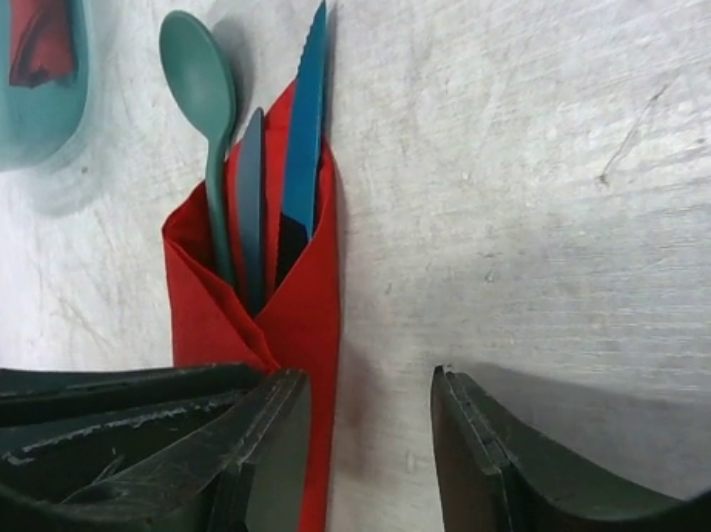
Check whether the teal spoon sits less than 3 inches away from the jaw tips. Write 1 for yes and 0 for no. 0
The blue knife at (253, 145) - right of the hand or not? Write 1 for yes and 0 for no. 0
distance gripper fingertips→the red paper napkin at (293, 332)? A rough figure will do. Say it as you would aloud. two inches
